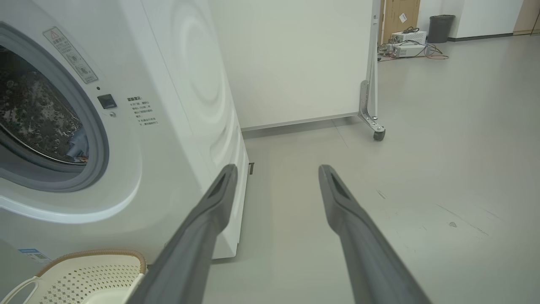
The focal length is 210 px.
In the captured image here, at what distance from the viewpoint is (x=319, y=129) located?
1.23 metres

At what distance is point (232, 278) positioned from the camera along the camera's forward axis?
56.7 centimetres

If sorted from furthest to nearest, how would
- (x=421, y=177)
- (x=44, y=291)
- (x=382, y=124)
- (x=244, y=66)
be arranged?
(x=382, y=124) > (x=244, y=66) > (x=421, y=177) > (x=44, y=291)

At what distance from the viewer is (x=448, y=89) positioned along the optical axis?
1468 millimetres

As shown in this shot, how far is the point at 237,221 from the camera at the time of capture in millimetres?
655

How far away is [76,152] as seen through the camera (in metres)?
0.50

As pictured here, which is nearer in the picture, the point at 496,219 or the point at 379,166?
the point at 496,219

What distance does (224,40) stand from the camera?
0.93 meters

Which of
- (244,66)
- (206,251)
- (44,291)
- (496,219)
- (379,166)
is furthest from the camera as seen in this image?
(244,66)

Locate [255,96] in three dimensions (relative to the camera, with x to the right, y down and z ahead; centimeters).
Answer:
(-7.5, -38.1, 107.7)

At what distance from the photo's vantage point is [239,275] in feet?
1.87

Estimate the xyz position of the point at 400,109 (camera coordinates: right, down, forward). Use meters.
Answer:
(0.822, -0.381, 1.300)

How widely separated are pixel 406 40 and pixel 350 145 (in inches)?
144.05

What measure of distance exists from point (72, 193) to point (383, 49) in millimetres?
4017

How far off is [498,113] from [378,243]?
5.181 feet

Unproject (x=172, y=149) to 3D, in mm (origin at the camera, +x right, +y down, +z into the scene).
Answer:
(-172, -34, 363)

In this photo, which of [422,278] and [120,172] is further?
[422,278]

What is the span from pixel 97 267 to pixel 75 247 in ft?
0.26

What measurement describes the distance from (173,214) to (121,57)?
1.034ft

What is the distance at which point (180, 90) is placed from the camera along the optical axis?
1.235ft

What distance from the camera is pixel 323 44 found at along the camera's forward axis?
3.143ft

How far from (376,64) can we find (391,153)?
474 millimetres

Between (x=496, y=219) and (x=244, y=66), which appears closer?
(x=496, y=219)
